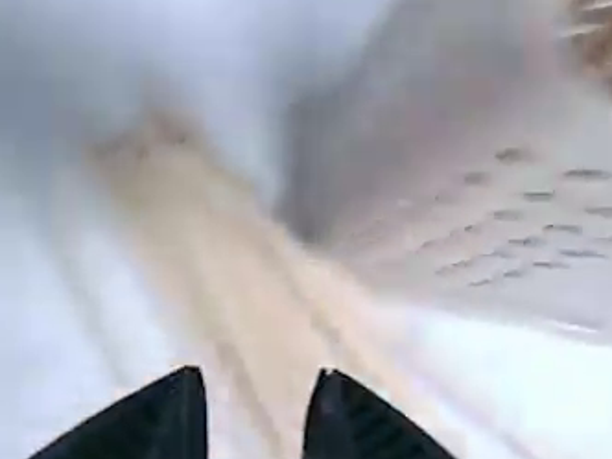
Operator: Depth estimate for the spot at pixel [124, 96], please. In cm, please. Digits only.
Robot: 28.6
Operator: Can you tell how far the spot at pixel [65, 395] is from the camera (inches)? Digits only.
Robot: 10.0
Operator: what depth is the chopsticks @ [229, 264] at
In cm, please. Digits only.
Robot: 28.0
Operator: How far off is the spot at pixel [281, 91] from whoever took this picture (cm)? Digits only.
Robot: 30.5
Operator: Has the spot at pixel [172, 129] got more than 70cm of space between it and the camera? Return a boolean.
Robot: false
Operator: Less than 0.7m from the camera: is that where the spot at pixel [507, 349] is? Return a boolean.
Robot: true
